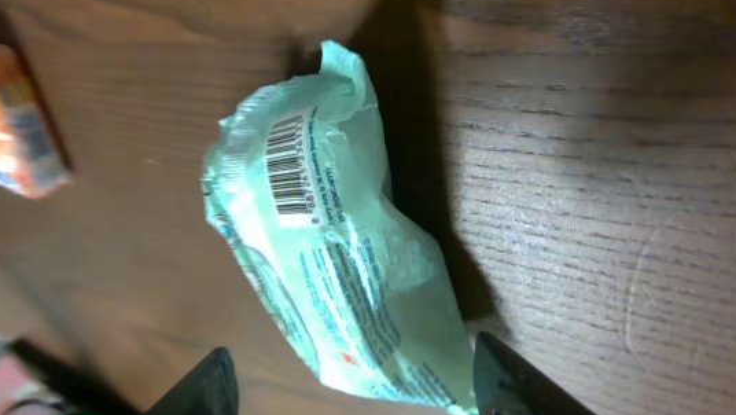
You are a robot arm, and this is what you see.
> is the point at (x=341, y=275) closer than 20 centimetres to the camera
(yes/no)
yes
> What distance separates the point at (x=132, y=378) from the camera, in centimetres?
Roughly 39.4 centimetres from the viewpoint.
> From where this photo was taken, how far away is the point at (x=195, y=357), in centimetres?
Around 29.1 centimetres.
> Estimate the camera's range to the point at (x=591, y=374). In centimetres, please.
I'd say 14.0 centimetres.
